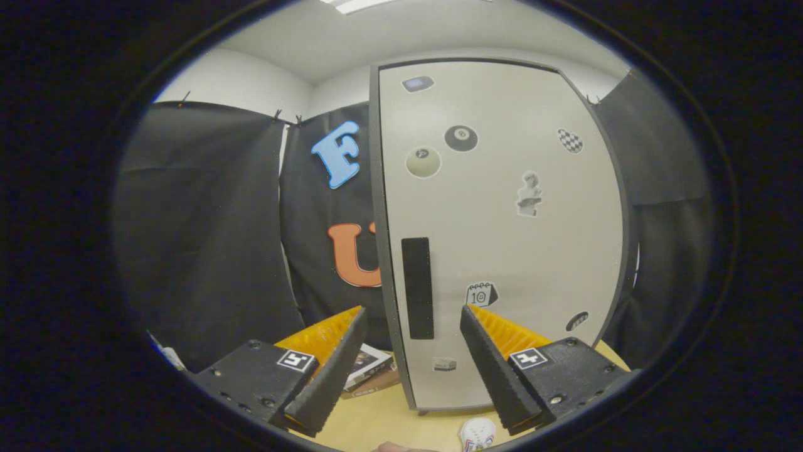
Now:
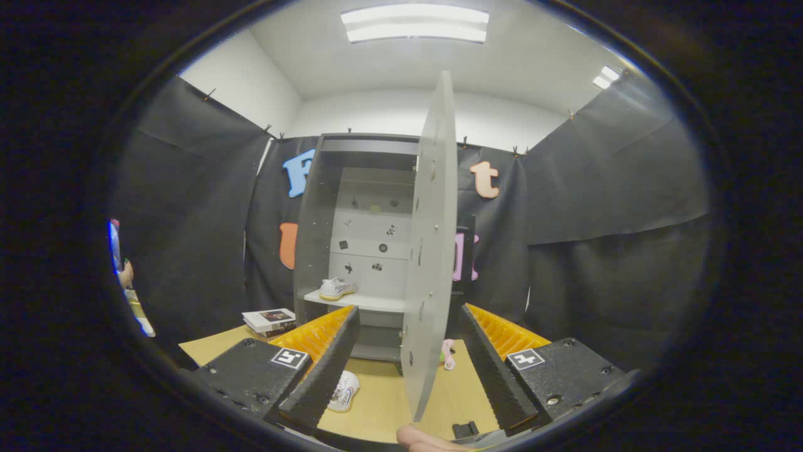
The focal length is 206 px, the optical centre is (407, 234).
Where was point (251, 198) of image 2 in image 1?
[279, 201]
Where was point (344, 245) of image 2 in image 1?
hidden
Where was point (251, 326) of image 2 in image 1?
hidden
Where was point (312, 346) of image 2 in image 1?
on the gripper
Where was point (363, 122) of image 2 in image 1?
hidden
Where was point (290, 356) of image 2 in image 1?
on the gripper
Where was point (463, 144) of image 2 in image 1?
hidden
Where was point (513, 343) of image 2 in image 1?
on the gripper
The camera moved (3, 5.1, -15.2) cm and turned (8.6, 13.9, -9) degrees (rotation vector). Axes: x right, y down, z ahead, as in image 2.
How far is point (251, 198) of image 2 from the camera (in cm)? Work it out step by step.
Same point in image 1: (279, 201)
Lens distortion: too large to triangulate
Depth by eye ≈ 108.2 cm
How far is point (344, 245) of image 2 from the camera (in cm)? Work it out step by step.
Same point in image 1: hidden, so can't triangulate
Depth by eye ≈ 87.5 cm
